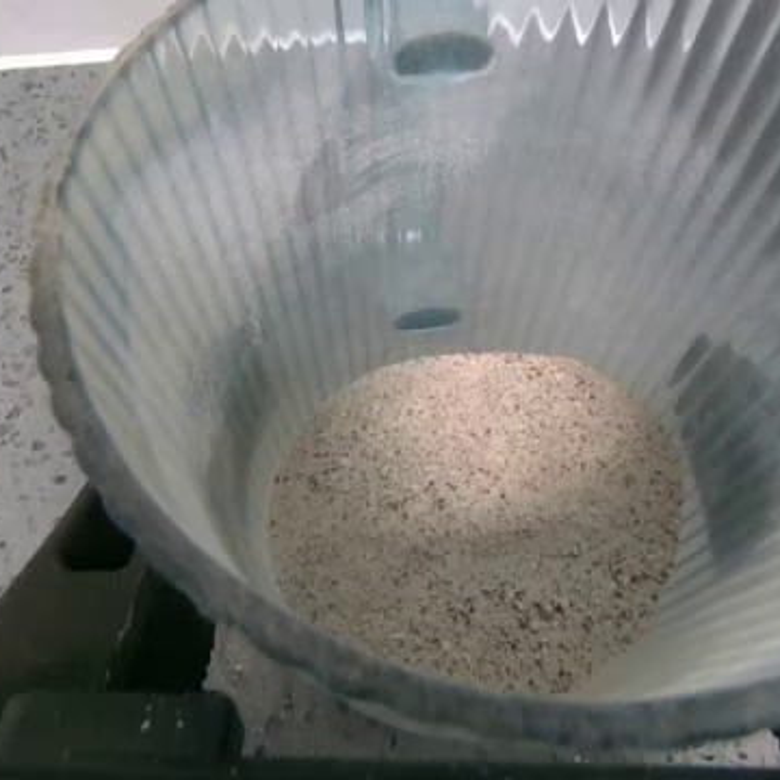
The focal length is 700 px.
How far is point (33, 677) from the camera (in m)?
0.07
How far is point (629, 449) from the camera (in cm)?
15.3
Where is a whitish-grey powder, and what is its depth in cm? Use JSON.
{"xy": [477, 499], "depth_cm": 14.6}
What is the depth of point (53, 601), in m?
0.07
